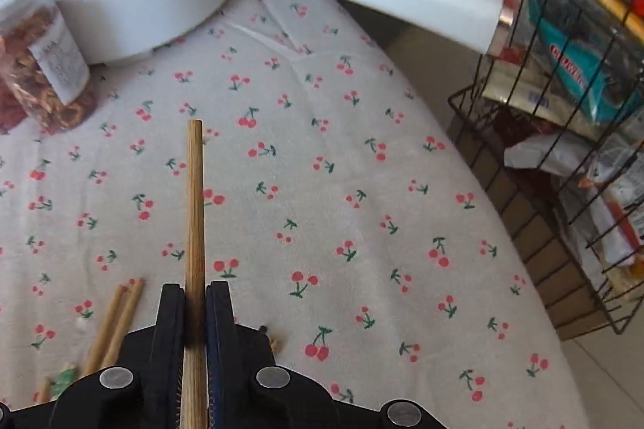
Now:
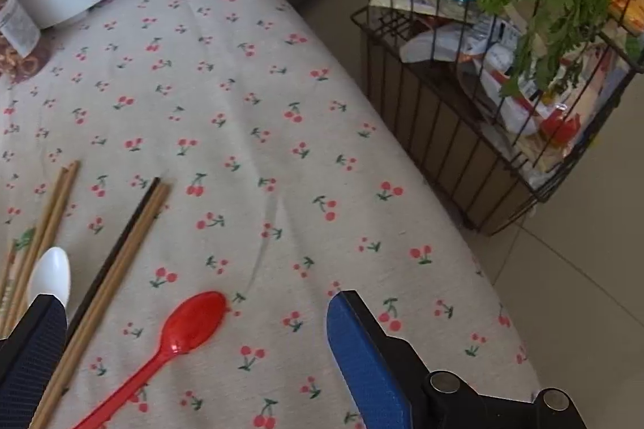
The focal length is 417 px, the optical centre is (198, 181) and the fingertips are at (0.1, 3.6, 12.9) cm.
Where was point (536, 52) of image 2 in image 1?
out of view
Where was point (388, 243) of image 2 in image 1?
[531, 427]
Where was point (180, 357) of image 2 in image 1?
out of view
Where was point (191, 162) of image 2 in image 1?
[311, 309]
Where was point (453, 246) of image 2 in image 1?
[580, 422]
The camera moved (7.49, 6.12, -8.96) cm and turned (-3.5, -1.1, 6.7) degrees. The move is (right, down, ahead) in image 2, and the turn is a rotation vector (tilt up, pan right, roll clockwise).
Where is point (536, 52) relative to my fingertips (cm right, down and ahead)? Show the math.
Match in image 1: out of view, so can't triangulate
Estimated depth ≈ 19.1 cm
Right of the camera ≈ 21.7 cm
Down from the camera ≈ -8.3 cm
From the fingertips = (right, down, depth) - fingertips = (21.7, -8.3, 19.1) - (0.1, 3.6, 12.9) = (21.6, -11.9, 6.2) cm
Would closing now pinch that exact spot? no
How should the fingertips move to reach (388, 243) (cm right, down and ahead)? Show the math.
Match in image 1: (531, 427)
Lens distortion: too large to triangulate
Estimated depth ≈ 22.8 cm
Right of the camera ≈ 11.3 cm
Down from the camera ≈ 3.7 cm
From the fingertips = (right, down, depth) - fingertips = (11.3, 3.7, 22.8) - (0.1, 3.6, 12.9) = (11.2, 0.1, 9.9) cm
Would closing now pinch that exact spot? no
